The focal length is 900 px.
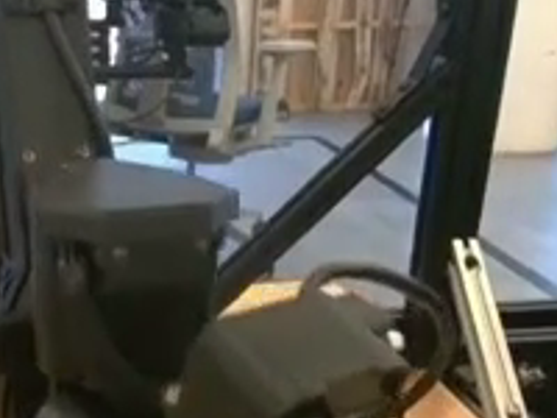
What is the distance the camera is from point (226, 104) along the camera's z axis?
9.956 ft

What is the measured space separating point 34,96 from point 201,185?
100mm

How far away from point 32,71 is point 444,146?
1.308 ft

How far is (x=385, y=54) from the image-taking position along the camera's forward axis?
5185 mm

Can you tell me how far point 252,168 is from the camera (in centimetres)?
383.1

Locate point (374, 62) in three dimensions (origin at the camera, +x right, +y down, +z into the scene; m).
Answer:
(0.469, -0.766, 5.185)

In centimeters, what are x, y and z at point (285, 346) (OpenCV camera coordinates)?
(0.1, 3.5, 23.5)

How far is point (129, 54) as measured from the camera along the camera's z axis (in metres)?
2.297

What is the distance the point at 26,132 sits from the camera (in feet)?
1.154

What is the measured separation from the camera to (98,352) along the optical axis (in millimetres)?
271

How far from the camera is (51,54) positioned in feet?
1.176

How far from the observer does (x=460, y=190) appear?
70.4 centimetres

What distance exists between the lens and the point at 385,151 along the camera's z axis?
682 millimetres

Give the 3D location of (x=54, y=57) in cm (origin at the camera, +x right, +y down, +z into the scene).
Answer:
(-8.9, -6.1, 35.9)

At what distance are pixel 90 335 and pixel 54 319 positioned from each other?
0.013 m
